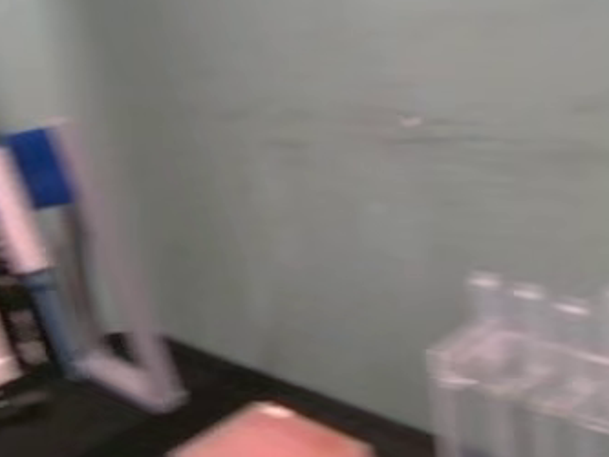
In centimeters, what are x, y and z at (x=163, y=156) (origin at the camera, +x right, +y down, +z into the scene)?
(-23.6, -12.3, 127.8)

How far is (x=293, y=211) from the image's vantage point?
106.0cm

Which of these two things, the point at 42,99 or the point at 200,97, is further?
the point at 42,99

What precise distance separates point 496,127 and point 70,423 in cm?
51.4

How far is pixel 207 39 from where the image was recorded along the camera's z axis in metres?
1.073

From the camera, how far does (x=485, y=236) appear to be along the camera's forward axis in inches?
31.76

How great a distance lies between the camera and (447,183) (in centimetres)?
82.3

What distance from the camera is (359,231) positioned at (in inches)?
38.09

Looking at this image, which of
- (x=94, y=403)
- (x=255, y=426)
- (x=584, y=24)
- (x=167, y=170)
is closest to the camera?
(x=255, y=426)

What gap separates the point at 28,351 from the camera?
172.7 cm

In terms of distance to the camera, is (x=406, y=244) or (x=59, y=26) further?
(x=59, y=26)

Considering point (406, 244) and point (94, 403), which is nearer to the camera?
point (94, 403)

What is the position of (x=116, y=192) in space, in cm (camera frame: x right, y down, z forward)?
(-36.1, -6.9, 146.7)

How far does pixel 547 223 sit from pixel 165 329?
977 mm

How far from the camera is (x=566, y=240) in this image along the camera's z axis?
2.389 feet

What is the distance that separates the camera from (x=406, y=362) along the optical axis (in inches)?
38.89

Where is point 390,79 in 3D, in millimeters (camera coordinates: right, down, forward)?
(101, -173, 836)

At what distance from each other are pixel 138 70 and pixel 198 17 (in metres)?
0.218

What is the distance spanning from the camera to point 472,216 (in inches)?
31.95

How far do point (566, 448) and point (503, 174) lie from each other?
0.309 metres

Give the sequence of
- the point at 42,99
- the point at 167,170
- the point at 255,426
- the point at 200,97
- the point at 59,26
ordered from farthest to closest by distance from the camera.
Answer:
1. the point at 42,99
2. the point at 59,26
3. the point at 167,170
4. the point at 200,97
5. the point at 255,426

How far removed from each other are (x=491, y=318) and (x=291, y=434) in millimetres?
254

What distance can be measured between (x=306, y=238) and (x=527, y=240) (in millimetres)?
380
